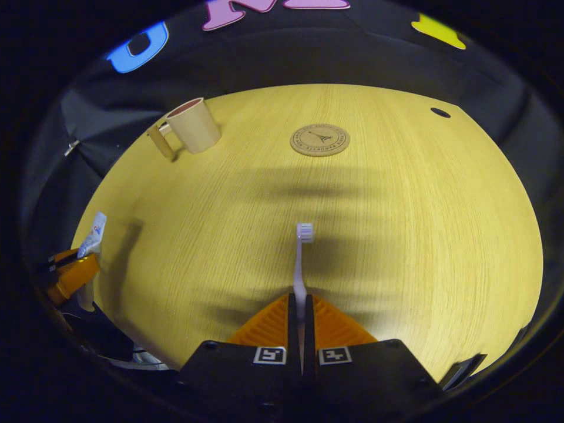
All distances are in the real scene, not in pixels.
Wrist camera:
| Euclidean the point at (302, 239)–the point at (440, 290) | 16.3 cm |
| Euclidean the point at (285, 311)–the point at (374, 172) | 20.9 cm |
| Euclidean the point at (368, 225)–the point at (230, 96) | 60.5 cm |
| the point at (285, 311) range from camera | 11.1 cm |
